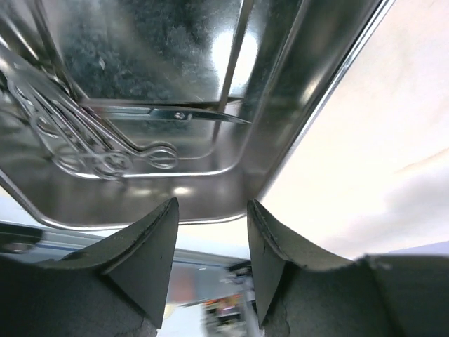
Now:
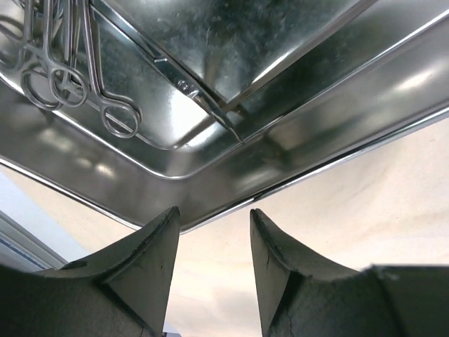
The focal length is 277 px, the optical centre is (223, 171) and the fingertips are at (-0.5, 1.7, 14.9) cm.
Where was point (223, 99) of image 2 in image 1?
[213, 103]
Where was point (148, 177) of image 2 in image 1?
[209, 179]
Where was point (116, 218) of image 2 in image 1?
[203, 221]
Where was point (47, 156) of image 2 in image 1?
[138, 205]
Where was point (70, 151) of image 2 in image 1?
[151, 192]
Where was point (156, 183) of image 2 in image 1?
[217, 180]
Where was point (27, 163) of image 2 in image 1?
[128, 218]
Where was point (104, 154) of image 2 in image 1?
[171, 182]
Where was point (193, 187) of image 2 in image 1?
[244, 166]
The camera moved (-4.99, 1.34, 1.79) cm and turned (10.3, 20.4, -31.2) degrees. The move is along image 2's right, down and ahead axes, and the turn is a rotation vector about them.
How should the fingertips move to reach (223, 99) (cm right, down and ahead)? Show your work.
Same point in image 1: (213, 103)
Lens distortion: small
Without the rotation = (213, 103) rotated by (-10.3, -20.4, 31.2) degrees = (141, 128)
Parallax in x = 141 − 223 = -82 px
Pixels from centre = 141 − 223 = -82 px
Depth = (focal length × move right − pixels from centre × move ahead) ÷ parallax = (277 × (-4.99) − (-82) × 1.79) ÷ (-82) = (-1382.23 − (-146.78)) ÷ (-82) = -1235.45 ÷ (-82) = 15.1 cm
Right of the camera = (x − centre x) × depth ÷ focal length = (223 − 223) × 15.1 ÷ 277 = 0.0 cm
Down from the camera = (y − centre y) × depth ÷ focal length = (99 − 171) × 15.1 ÷ 277 = -3.9 cm
Offset = (right, down, depth) − fingertips = (0.0, -3.9, 15.1) − (-0.5, 1.7, 14.9) = (0.5, -5.6, 0.2) cm
Between the fingers? no
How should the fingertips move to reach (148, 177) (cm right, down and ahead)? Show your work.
Same point in image 1: (209, 179)
Lens distortion: small
Without the rotation = (209, 179) rotated by (-10.3, -20.4, 31.2) degrees = (91, 193)
Parallax in x = 91 − 148 = -57 px
Pixels from centre = 91 − 223 = -132 px
Depth = (focal length × move right − pixels from centre × move ahead) ÷ parallax = (277 × (-4.99) − (-132) × 1.79) ÷ (-57) = (-1382.23 − (-236.28)) ÷ (-57) = -1145.95 ÷ (-57) = 20.1 cm
Right of the camera = (x − centre x) × depth ÷ focal length = (148 − 223) × 20.1 ÷ 277 = -5.4 cm
Down from the camera = (y − centre y) × depth ÷ focal length = (177 − 171) × 20.1 ÷ 277 = 0.4 cm
Offset = (right, down, depth) − fingertips = (-5.4, 0.4, 20.1) − (-0.5, 1.7, 14.9) = (-4.9, -1.3, 5.2) cm
Between the fingers? no
